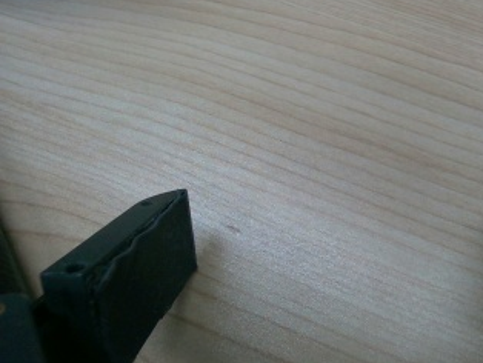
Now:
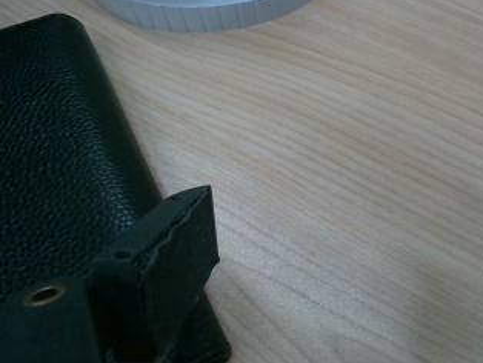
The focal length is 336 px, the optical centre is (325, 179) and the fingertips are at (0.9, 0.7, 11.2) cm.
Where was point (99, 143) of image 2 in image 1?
out of view
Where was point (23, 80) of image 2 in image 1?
out of view
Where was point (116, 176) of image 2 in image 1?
out of view
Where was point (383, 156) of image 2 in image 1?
[303, 123]
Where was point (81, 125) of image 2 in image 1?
out of view
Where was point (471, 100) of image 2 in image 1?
[414, 38]
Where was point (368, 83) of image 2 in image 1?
[283, 33]
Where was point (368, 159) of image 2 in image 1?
[284, 130]
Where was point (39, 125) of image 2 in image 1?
out of view
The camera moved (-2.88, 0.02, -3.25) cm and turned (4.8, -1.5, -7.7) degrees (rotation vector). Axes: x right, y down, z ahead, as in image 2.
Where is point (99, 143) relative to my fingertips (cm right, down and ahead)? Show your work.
In image 1: out of view, so can't triangulate
Depth by eye ≈ 12.7 cm
Right of the camera ≈ -8.7 cm
Down from the camera ≈ -1.4 cm
From the fingertips = (right, down, depth) - fingertips = (-8.7, -1.4, 12.7) - (0.9, 0.7, 11.2) = (-9.6, -2.1, 1.5) cm
Between the fingers? no
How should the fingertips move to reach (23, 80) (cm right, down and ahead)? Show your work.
In image 1: out of view, so can't triangulate
Depth by eye ≈ 14.2 cm
Right of the camera = (x - centre x) · depth / focal length = (23 - 325) · 14.2 / 336 = -12.8 cm
Down from the camera = (y - centre y) · depth / focal length = (80 - 179) · 14.2 / 336 = -4.2 cm
From the fingertips = (right, down, depth) - fingertips = (-12.8, -4.2, 14.2) - (0.9, 0.7, 11.2) = (-13.7, -4.9, 3.0) cm
Between the fingers? no
